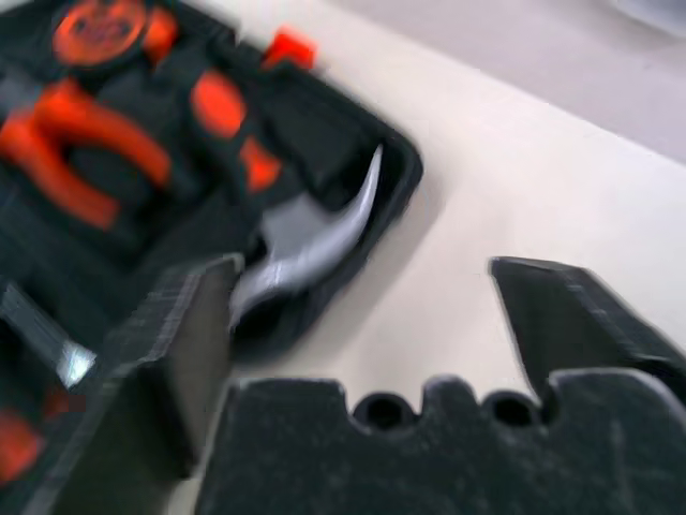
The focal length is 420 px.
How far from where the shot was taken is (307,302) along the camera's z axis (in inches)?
6.81

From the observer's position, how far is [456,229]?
7.70 inches

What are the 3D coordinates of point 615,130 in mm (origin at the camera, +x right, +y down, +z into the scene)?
(150, -67, 227)

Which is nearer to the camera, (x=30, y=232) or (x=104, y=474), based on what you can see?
(x=104, y=474)

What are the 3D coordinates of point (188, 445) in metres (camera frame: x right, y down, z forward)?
(-0.026, 0.033, 0.073)

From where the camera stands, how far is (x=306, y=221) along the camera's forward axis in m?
0.180

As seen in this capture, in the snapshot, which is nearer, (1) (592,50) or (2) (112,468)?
(2) (112,468)

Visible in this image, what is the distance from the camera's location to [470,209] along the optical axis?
20.0 centimetres

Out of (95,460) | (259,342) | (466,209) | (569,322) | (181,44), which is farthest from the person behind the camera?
(181,44)

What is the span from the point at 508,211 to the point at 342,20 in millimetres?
160

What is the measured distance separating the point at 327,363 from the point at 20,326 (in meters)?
0.123

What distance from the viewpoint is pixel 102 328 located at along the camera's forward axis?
166mm

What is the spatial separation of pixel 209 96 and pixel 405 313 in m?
0.142

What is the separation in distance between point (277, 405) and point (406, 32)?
0.858 ft

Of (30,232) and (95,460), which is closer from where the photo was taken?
(95,460)

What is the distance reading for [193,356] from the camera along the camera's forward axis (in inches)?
2.88

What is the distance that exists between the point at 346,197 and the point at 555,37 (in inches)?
7.15

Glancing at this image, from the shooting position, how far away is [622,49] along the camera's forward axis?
10.05 inches

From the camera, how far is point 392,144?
0.200m

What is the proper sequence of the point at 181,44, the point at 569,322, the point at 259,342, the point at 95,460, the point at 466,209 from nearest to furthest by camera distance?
the point at 95,460 → the point at 569,322 → the point at 259,342 → the point at 466,209 → the point at 181,44

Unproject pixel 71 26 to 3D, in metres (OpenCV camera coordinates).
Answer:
(-0.147, -0.126, 0.233)

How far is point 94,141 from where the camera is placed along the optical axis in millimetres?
204

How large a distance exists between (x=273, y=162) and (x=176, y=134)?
5.3 cm
